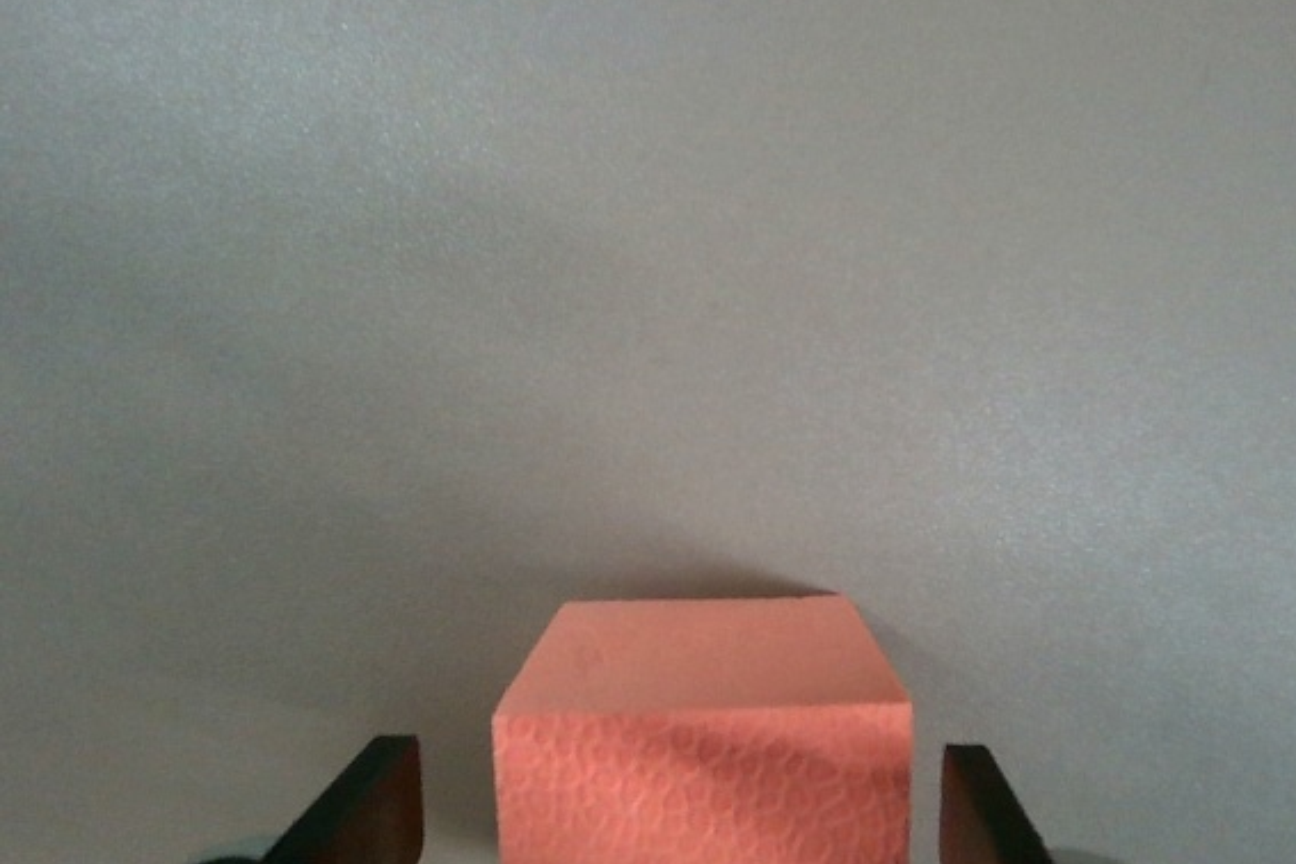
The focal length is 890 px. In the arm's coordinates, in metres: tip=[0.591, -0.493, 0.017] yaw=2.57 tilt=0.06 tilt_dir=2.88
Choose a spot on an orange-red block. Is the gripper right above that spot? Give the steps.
Orange-red block: at (705, 798)
Going straight down, the gripper lands at: (682, 787)
Error right in the image ≈ 0.004 m
Error up in the image ≈ 0.016 m
Image right, in the arm's axes = (cos(yaw), sin(yaw)) = (cos(2.57), sin(2.57)) = (-0.841, 0.541)
Image up, in the arm's axes = (-sin(yaw), cos(yaw)) = (-0.541, -0.841)
Move = error right × image right + error up × image up = 0.004 × (-0.841, 0.541) + 0.016 × (-0.541, -0.841) = (-0.012, -0.011) m
Target = tip + move = (0.591, -0.493) + (-0.012, -0.011) = (0.579, -0.504) m
Distance to move = √((-0.012)² + (-0.011)²) = 0.016 m
Lined up (within 0.02 m)? 0.016 < 0.02, so yes
